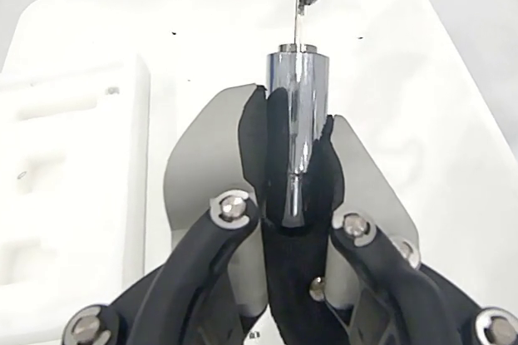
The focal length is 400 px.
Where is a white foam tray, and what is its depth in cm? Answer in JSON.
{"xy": [31, 232], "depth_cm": 36.7}
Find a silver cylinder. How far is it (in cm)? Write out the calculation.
Pixel: (297, 71)
Opposite edges: (297, 49), (297, 226)
Size in pixels = 226 - 49 = 177 px
Actual size ~ 5.2 cm
Depth = focal length * actual size / size in pixels = 400 * 5.2 / 177 = 11.8 cm
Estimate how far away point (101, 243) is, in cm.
35.3
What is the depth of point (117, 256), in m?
0.34
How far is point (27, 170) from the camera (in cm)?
40.7
